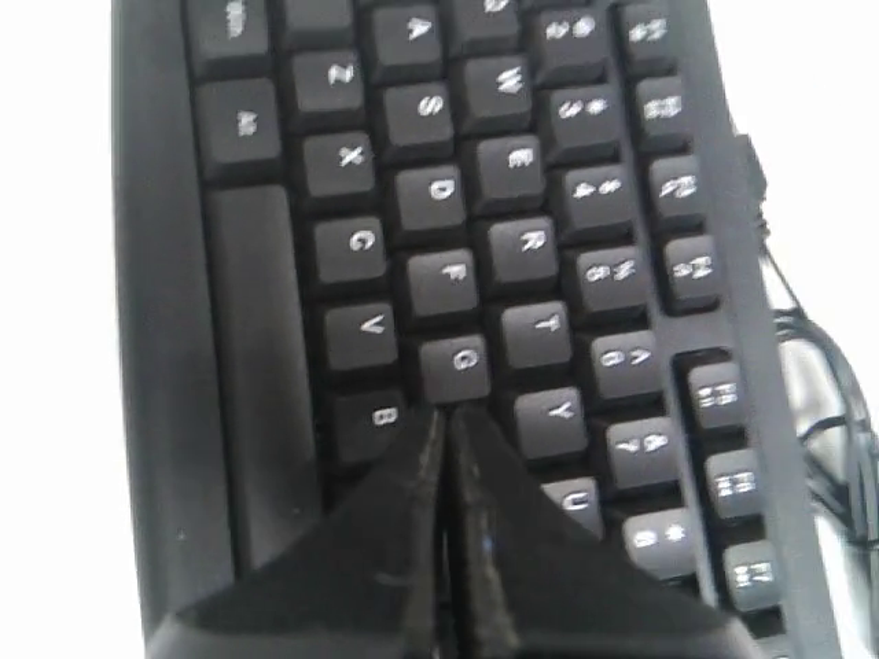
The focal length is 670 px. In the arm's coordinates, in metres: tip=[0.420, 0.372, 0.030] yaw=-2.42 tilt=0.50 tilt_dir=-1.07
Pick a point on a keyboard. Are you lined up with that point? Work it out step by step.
Keyboard: at (261, 343)
Going straight down, the gripper lands at: (431, 475)
Offset right in the picture: about -0.036 m
Offset up in the picture: about 0.027 m
Picture right, in the arm's axes = (cos(yaw), sin(yaw)) = (cos(-2.42), sin(-2.42)) = (-0.751, -0.661)
Picture up, in the arm's axes = (-sin(yaw), cos(yaw)) = (0.661, -0.751)
Move = offset right * picture right + offset up * picture up = -0.036 * (-0.751, -0.661) + 0.027 * (0.661, -0.751) = (0.045, 0.004) m
Target = tip + move = (0.420, 0.372) + (0.045, 0.004) = (0.465, 0.376) m
Distance to move = sqrt(0.045^2 + 0.004^2) = 0.045 m
Lined up (within 0.02 m)? 0.045 >= 0.02, so no
